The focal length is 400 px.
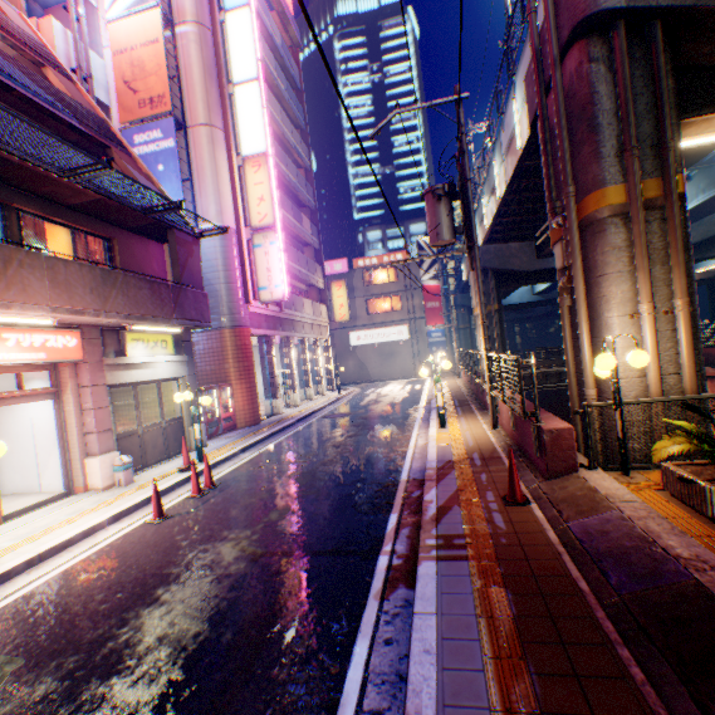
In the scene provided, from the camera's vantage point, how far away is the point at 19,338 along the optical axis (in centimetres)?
840

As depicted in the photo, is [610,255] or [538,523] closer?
[538,523]

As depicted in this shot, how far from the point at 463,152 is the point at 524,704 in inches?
486

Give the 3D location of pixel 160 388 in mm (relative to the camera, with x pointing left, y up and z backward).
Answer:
(6253, -1002, -12632)

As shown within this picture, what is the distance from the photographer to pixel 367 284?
4270cm

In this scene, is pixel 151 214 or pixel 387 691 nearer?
pixel 387 691

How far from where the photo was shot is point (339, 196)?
70883 millimetres

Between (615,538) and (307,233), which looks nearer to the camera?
(615,538)

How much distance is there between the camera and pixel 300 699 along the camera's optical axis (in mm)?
3340

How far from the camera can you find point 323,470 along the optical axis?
1027 centimetres

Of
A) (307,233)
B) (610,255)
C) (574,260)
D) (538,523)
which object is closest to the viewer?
(538,523)

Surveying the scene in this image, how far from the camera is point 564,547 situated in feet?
16.1

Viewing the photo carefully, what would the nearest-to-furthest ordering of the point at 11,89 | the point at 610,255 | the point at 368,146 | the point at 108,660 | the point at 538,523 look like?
the point at 108,660 → the point at 538,523 → the point at 610,255 → the point at 11,89 → the point at 368,146

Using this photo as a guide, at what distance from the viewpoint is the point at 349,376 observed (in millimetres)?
42717

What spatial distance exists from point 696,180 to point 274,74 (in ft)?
80.4

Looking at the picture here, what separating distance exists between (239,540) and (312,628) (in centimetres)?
281

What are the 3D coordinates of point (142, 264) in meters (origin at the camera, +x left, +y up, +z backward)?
(6.89, 2.97, -12.83)

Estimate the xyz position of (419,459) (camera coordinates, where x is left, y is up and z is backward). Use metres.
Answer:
(-1.57, -2.61, -10.27)

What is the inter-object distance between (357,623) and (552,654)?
1.89 meters

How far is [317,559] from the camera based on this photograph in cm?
568

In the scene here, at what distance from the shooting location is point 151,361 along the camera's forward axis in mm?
11958

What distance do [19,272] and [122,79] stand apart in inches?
585

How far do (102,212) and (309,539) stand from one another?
406 inches
